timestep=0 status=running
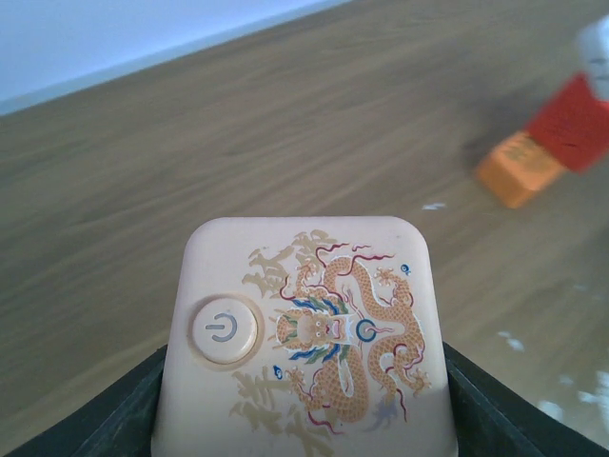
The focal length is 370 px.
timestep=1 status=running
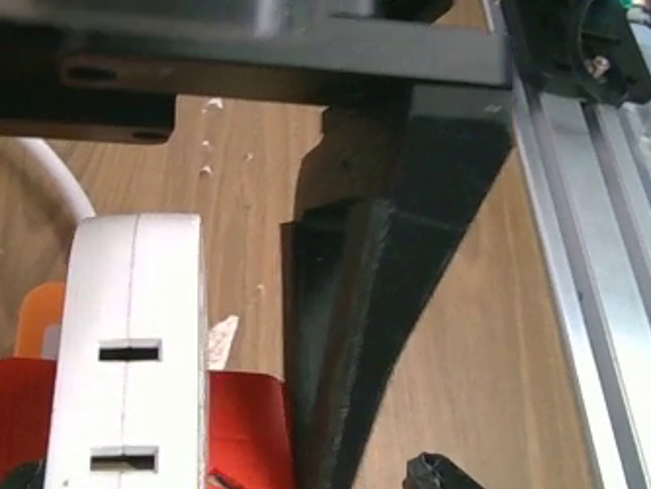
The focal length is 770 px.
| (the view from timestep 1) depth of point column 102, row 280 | 0.098 metres |
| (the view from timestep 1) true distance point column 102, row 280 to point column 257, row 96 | 0.045 metres |
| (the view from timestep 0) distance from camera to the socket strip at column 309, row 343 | 0.071 metres |
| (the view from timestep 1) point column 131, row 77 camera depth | 0.115 metres |
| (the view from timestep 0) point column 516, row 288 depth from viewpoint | 0.296 metres |
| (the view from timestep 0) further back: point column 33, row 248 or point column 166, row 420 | point column 33, row 248 |
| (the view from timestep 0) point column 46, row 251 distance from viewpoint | 0.264 metres |
